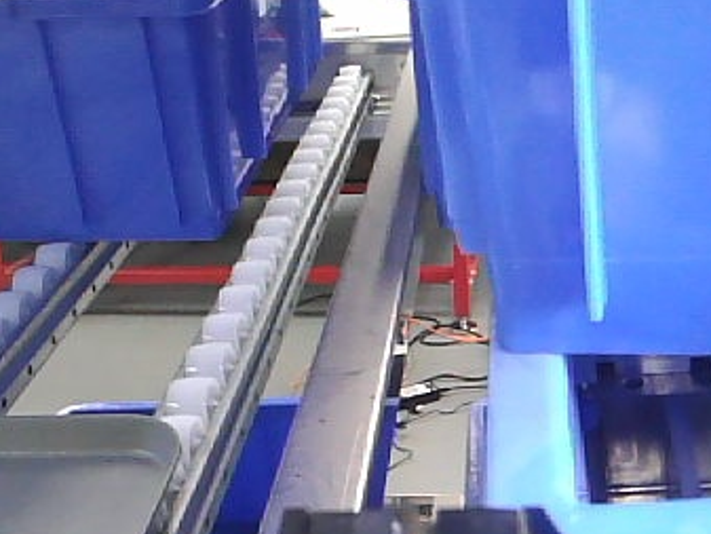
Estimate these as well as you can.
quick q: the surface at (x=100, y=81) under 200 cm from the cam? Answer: yes
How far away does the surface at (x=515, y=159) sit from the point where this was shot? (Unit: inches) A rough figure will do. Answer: approximately 10 in
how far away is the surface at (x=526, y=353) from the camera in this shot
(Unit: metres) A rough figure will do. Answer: approximately 0.27 m
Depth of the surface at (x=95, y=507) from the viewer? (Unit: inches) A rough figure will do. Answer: approximately 18 in
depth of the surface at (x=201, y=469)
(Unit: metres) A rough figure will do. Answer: approximately 0.53 m
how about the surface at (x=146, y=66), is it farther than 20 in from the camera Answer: yes
